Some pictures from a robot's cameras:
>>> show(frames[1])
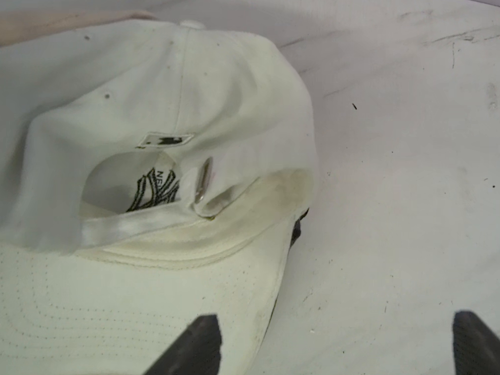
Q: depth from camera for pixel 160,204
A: Its depth is about 25.1 cm.
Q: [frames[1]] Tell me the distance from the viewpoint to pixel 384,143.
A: Somewhere near 33.5 cm.
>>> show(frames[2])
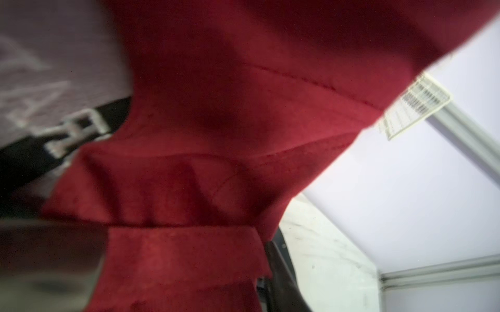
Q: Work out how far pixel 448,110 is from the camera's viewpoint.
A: 34.0 cm, roughly.
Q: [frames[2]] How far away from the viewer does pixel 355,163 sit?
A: Estimated at 48.2 cm.
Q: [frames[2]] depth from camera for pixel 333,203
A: Pixel 333,203 sits about 56.8 cm away.
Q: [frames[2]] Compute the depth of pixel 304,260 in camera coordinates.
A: It's about 44.8 cm away.
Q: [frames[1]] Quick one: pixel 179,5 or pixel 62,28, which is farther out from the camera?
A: Probably pixel 179,5.
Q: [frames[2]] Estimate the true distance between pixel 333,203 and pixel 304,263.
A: About 21.3 cm.
